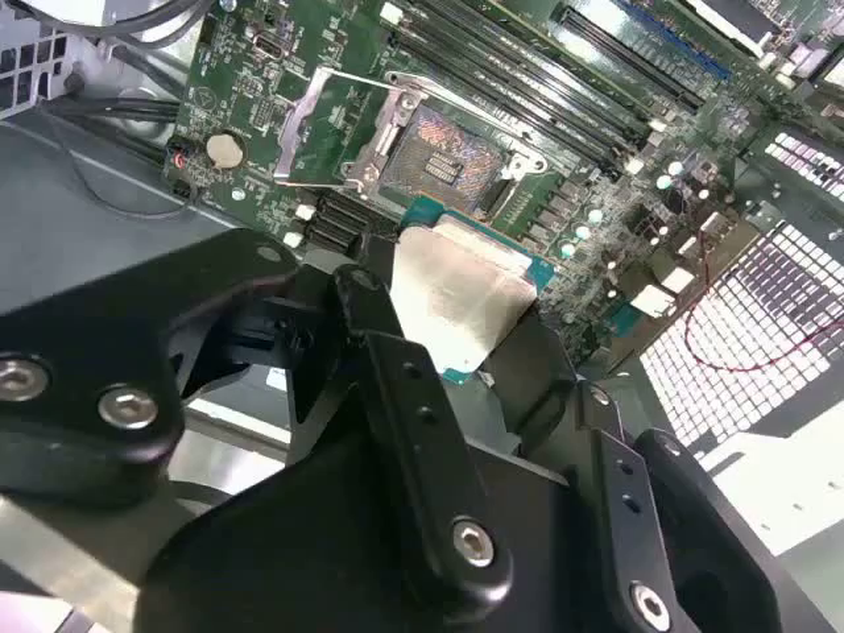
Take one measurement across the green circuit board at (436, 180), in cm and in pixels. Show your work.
Real size ≈ 32.8 cm
Opposite edges: (172, 180), (732, 180)
Apparent size = 732 - 172 = 560 px
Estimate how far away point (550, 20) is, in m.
0.255
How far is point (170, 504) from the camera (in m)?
0.061
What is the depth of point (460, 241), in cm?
13.7
